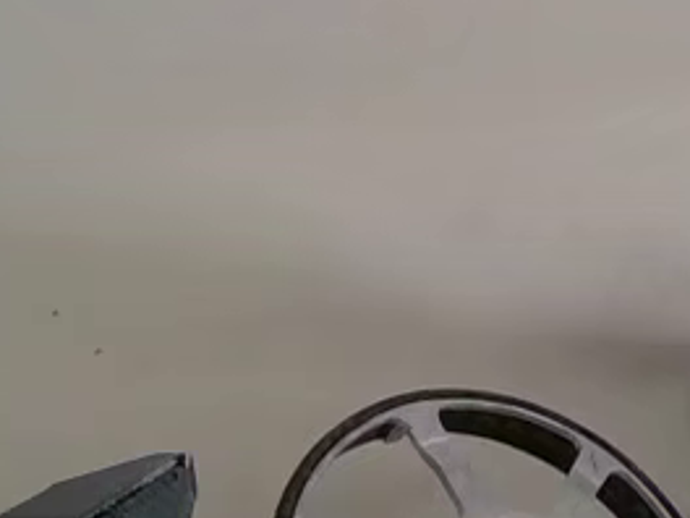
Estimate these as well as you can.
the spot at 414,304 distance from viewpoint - 29.7 cm
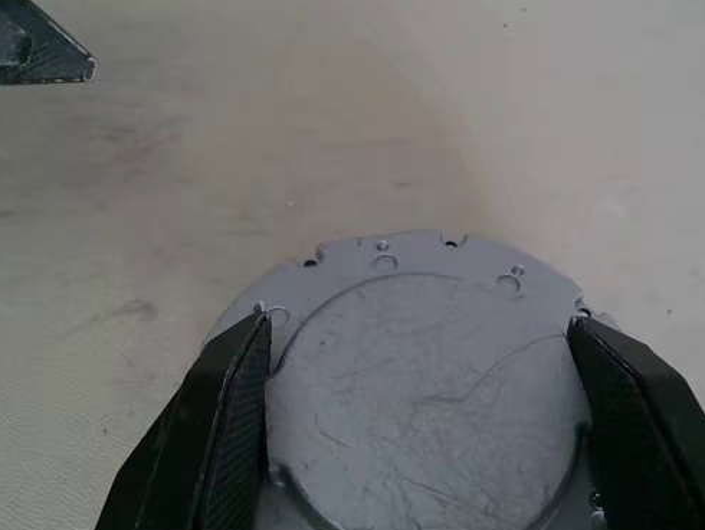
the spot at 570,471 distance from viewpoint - 8.7 cm
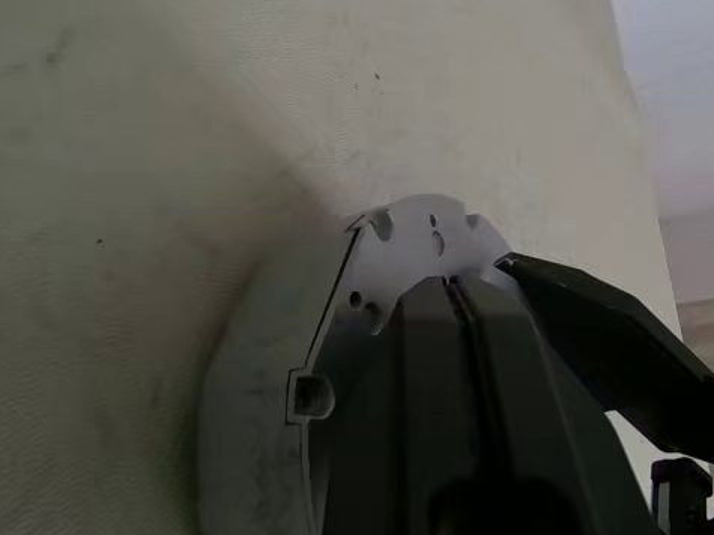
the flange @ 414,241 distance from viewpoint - 11.6 cm
